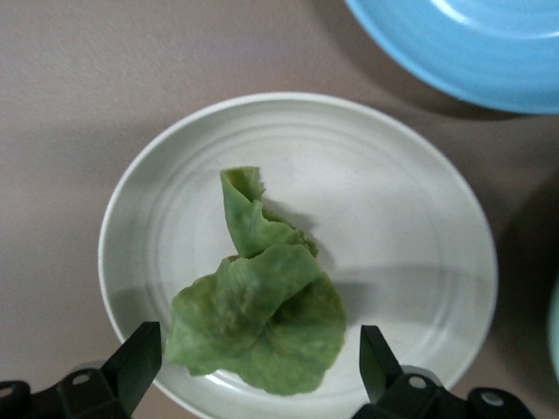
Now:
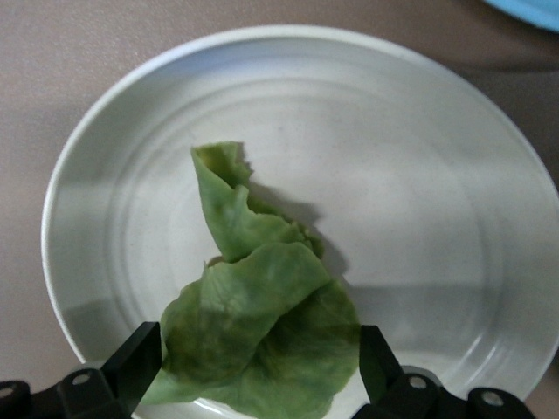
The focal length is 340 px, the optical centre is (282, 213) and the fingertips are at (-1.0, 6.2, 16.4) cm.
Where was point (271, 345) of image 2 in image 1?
[273, 326]
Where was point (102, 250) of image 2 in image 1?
[140, 250]
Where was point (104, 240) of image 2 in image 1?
[143, 243]
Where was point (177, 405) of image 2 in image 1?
[196, 379]
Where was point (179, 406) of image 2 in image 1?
[197, 380]
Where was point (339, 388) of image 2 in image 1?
[329, 364]
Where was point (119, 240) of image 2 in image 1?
[154, 243]
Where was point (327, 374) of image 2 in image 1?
[319, 351]
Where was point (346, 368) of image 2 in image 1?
[334, 347]
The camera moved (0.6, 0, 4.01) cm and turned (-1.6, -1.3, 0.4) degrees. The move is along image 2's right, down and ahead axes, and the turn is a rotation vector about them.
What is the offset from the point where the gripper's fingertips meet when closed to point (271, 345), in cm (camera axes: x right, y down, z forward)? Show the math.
Match in image 1: (273, 326)
Lens distortion: small
With the camera's turn undone = (273, 326) rotated by (1.6, 1.3, -0.4) degrees = (282, 316)
Shift in y = 316 - 345 = -29 px
Pixels from centre = 316 - 213 = 103 px
Depth = (focal length × move down - pixels from centre × move ahead) / shift = (340 × 0 - 103 × 4.01) / (-29) = (0 - 413.03) / (-29) = -413.03 / (-29) = 14.2 cm
Right of the camera = (x - centre x) × depth / focal length = (271 - 282) × 14.2 / 340 = -0.5 cm
Down from the camera = (y - centre y) × depth / focal length = (345 - 213) × 14.2 / 340 = 5.5 cm
From the fingertips = (right, down, depth) - fingertips = (-0.5, 5.5, 14.2) - (-1.0, 6.2, 16.4) = (0.5, -0.7, -2.2) cm
Would the fingertips close on that exact spot? yes
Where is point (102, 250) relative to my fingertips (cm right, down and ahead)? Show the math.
Match in image 1: (140, 250)
Lens distortion: small
With the camera's turn undone = (140, 250) rotated by (1.6, 1.3, -0.4) degrees = (150, 241)
Shift in x = 150 - 102 = 48 px
Pixels from centre = 150 - 282 = -132 px
Depth = (focal length × move right - pixels from centre × move ahead) / shift = (340 × 0.6 - (-132) × 4.01) / 48 = (204 - (-529.32)) / 48 = 733.32 / 48 = 15.3 cm
Right of the camera = (x - centre x) × depth / focal length = (102 - 282) × 15.3 / 340 = -8.1 cm
Down from the camera = (y - centre y) × depth / focal length = (250 - 213) × 15.3 / 340 = 1.7 cm
From the fingertips = (right, down, depth) - fingertips = (-8.1, 1.7, 15.3) - (-1.0, 6.2, 16.4) = (-7.1, -4.5, -1.1) cm
Would the fingertips close on that exact spot? no
